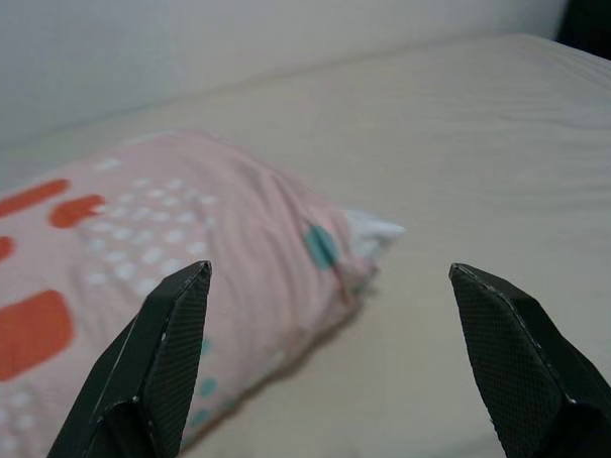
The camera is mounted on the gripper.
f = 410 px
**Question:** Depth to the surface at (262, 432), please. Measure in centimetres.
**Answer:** 34.6

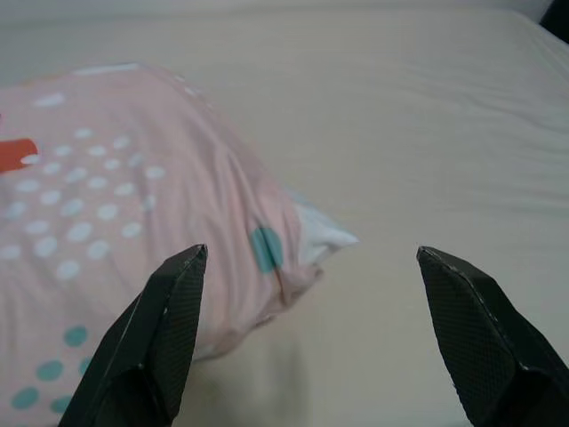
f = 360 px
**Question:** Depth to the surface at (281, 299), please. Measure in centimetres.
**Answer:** 28.2

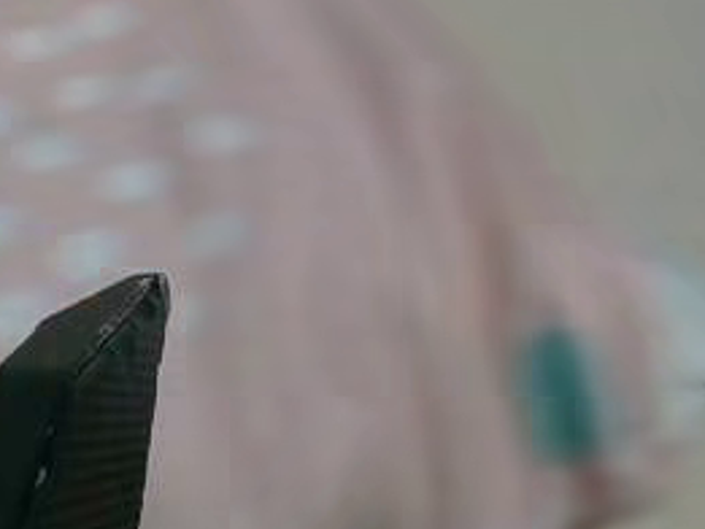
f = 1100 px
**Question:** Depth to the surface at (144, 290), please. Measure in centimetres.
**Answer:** 11.2

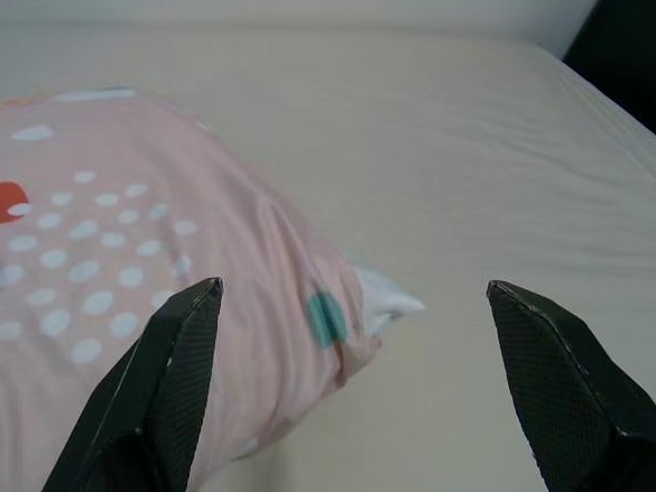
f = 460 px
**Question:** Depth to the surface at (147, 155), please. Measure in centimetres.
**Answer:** 33.1

